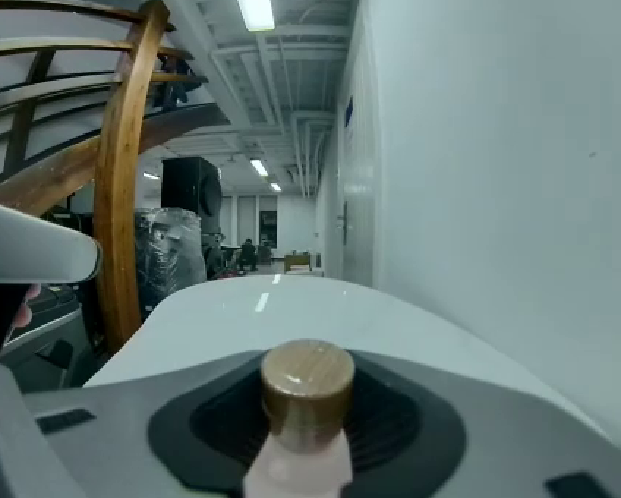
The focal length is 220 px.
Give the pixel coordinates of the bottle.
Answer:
[300,494]

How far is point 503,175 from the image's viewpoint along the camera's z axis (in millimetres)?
231

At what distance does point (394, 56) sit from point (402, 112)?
168mm

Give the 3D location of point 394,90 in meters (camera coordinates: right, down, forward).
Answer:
(0.229, -0.428, 0.496)

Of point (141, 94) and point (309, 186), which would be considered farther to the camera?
point (309, 186)

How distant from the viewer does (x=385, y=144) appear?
610 mm

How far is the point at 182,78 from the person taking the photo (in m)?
1.127

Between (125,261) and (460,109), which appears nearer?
(460,109)

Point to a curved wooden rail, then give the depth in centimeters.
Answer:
(123, 163), 74.2 centimeters

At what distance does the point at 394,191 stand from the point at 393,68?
34.6 cm

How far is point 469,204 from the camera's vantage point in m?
0.307

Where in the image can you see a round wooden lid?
(308, 385)

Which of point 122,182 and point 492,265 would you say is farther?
point 122,182

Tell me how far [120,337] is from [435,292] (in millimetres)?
1128

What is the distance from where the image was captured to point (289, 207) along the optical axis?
2553mm

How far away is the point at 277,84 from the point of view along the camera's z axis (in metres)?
1.371

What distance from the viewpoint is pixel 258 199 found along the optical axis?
253.5 centimetres

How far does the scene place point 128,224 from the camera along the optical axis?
0.796 meters

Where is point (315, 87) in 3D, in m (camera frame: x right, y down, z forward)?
(0.040, -1.202, 1.414)

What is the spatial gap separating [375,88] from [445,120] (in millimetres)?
415
